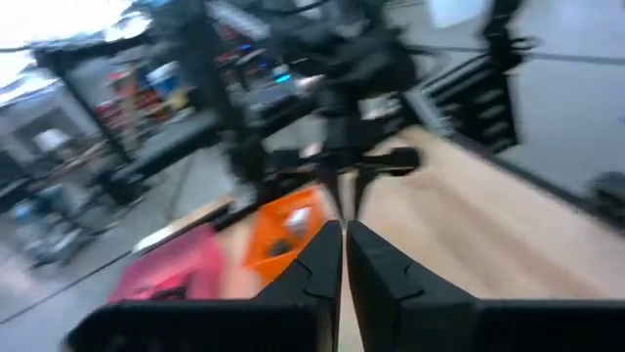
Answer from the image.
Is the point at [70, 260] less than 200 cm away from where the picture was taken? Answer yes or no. no
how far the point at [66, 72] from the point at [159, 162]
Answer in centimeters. 36.4
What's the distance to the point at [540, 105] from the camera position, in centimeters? 177.6
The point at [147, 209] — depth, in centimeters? 354.7
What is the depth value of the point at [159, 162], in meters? 0.991
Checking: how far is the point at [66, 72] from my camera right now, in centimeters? 92.2
